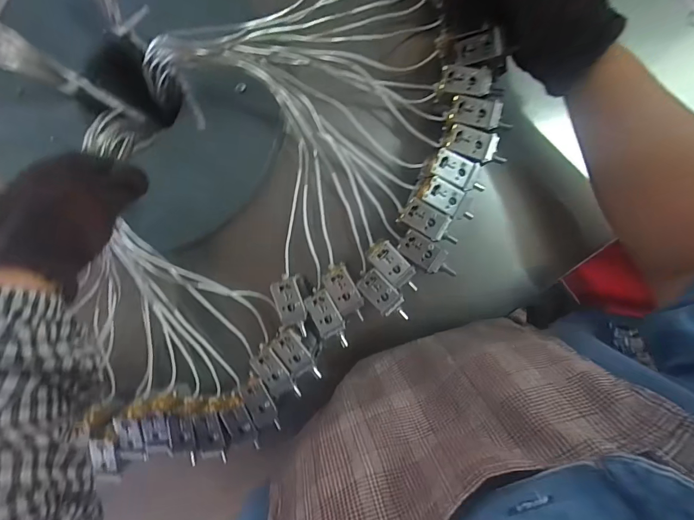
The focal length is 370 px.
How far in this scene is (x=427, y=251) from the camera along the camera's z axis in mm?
308

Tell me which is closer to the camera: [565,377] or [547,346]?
[565,377]

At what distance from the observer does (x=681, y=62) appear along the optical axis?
0.384 m

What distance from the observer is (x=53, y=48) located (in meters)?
0.372

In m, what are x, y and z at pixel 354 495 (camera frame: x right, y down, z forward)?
(0.004, 0.132, 0.209)

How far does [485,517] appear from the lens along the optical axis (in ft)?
0.556

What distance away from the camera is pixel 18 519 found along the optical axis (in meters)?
0.213

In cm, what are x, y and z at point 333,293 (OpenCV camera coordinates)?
(-1.1, 2.9, 31.5)

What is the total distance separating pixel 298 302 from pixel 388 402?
11.0 centimetres

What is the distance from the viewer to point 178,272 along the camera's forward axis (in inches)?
13.99

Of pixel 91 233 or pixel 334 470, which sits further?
pixel 91 233

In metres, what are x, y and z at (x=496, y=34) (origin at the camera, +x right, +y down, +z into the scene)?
(0.118, -0.179, 0.295)

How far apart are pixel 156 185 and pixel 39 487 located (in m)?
0.257

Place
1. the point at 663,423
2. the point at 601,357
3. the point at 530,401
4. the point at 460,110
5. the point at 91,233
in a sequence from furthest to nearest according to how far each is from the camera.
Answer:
the point at 460,110 → the point at 91,233 → the point at 601,357 → the point at 530,401 → the point at 663,423

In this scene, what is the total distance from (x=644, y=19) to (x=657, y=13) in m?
0.011

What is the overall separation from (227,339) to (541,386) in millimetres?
280

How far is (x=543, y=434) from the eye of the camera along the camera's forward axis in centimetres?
19.5

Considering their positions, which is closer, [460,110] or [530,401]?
[530,401]

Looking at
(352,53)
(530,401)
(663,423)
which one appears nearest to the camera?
(663,423)

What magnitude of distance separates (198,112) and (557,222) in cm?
37.1

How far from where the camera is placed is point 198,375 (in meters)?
0.374

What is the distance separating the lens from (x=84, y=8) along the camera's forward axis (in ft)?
1.219

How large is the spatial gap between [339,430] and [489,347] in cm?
11.9
